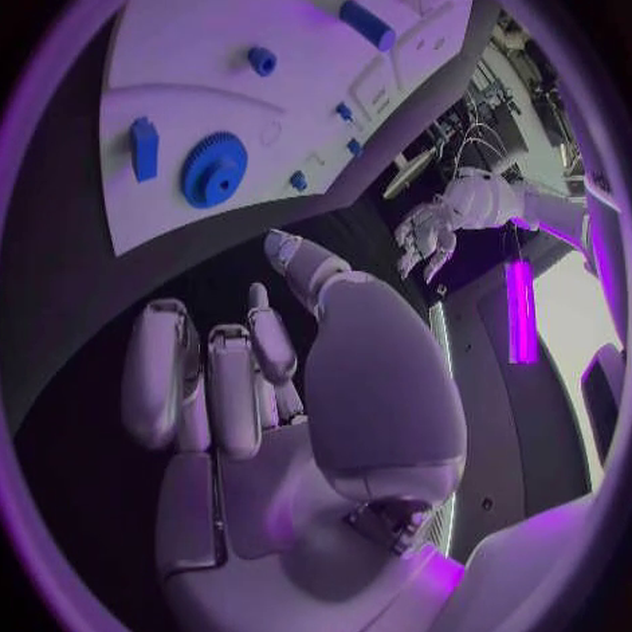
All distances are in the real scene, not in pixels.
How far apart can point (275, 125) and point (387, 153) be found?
0.495 metres

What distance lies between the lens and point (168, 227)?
0.423ft

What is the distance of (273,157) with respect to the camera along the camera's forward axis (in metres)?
0.173

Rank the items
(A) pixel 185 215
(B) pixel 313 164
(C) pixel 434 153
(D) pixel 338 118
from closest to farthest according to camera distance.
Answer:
(A) pixel 185 215, (D) pixel 338 118, (B) pixel 313 164, (C) pixel 434 153

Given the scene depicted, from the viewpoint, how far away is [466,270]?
7.311 ft

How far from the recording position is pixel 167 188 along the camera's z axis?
99 mm

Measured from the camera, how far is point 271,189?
0.227 meters

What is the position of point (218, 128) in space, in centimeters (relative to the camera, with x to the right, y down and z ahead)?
(-7.2, -11.3, 9.5)

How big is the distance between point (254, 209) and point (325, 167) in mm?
147

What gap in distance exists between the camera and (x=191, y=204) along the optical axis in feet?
0.397

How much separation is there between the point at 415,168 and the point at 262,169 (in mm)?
1699

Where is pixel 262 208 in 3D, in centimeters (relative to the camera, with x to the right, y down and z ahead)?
(-8.4, -13.7, 26.0)

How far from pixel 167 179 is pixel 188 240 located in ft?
0.318

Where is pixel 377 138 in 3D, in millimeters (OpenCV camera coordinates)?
(141, -316, 319)

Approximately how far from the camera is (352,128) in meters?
0.223

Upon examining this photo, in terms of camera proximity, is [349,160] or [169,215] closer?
[169,215]

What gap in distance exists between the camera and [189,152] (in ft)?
0.305

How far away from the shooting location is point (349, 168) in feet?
1.243

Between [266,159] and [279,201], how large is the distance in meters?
0.121

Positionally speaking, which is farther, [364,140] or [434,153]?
[434,153]

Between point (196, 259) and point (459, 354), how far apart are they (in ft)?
8.109

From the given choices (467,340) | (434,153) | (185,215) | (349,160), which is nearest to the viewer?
(185,215)
